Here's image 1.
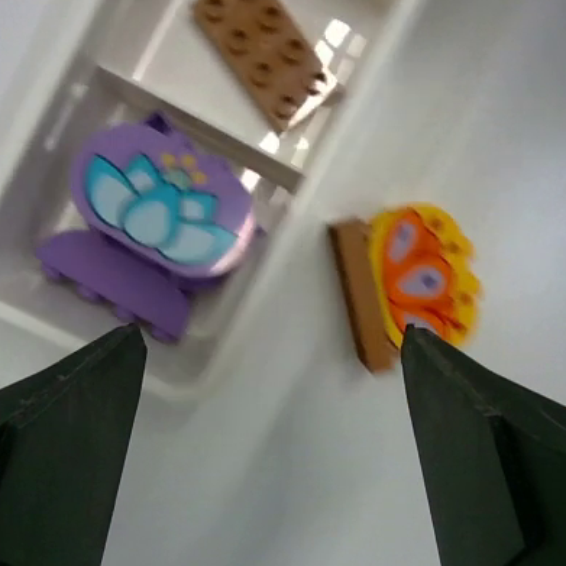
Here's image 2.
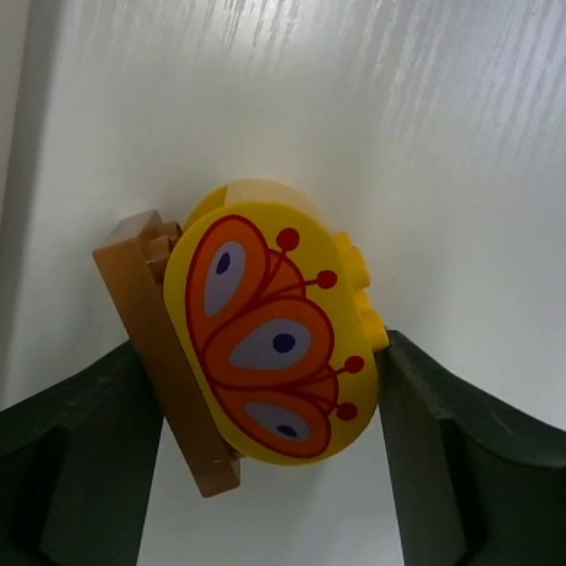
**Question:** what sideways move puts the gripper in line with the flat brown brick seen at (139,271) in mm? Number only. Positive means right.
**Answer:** -25

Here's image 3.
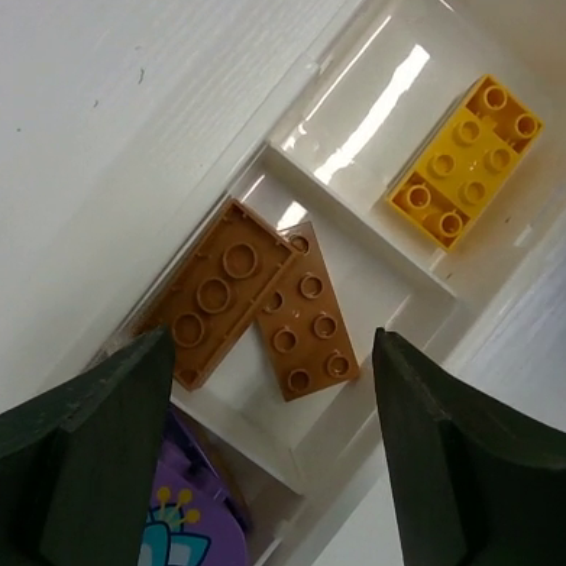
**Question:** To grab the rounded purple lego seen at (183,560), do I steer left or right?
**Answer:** left

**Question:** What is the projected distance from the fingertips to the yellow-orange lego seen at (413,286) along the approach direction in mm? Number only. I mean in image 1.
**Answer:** 58

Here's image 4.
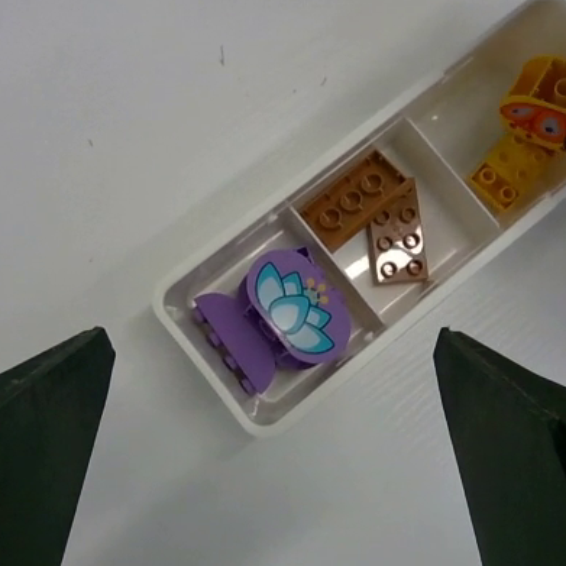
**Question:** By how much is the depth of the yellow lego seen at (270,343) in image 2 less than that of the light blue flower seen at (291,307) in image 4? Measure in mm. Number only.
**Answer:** 166

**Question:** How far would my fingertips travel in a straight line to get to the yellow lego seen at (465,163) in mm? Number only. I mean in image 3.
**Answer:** 112

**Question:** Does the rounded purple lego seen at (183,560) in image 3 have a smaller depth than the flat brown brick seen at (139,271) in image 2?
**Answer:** No

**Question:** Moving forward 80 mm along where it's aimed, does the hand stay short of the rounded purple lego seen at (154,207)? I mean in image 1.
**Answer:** No

